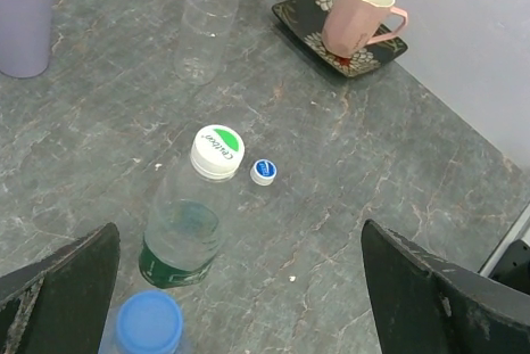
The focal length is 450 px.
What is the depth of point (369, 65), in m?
0.740
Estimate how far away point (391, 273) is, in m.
0.122
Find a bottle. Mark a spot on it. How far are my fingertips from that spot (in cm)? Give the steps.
Where the fingertips would meet: at (240, 233), depth ≈ 14.9 cm
Bottle: at (184, 236), depth ≈ 32.2 cm
Forward = object depth - fingertip depth = 32.2 - 14.9 = 17.3 cm
Right of the fingertips ≈ -4.2 cm
Down from the fingertips ≈ 2.3 cm
Distance = sqrt(forward^2 + right^2 + down^2) = sqrt(17.3^2 + (-4.2)^2 + 2.3^2) = 18.0 cm
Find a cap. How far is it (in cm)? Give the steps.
Position in the image: (149, 323)
Edges: (115, 327), (182, 327)
Span in pixels = 182 - 115 = 67 px
Actual span ≈ 3.1 cm
Distance from the camera = focal length * actual span / span in pixels = 450 * 3.1 / 67 = 20.8 cm
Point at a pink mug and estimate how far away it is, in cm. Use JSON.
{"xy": [364, 2], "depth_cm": 64.2}
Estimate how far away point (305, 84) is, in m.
0.689
